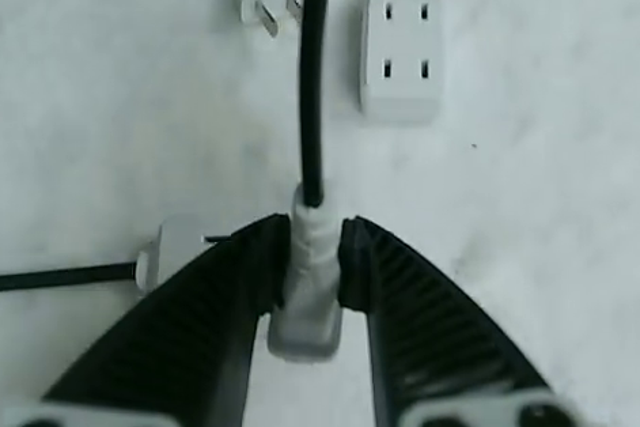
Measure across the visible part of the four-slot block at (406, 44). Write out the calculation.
Physical size ~ 2.7 cm
Edge pixels: (362, 44), (442, 44)
Size in the image = 442 - 362 = 80 px
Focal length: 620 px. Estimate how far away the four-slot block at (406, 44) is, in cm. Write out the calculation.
Distance = focal length * physical size / size in the image = 620 * 2.7 / 80 = 20.9 cm
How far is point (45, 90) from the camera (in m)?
0.232
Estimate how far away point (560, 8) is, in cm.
23.0
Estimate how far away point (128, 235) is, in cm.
20.5
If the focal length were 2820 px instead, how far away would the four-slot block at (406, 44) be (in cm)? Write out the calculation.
Distance = focal length * physical size / size in the image = 2820 * 2.7 / 80 = 95.2 cm
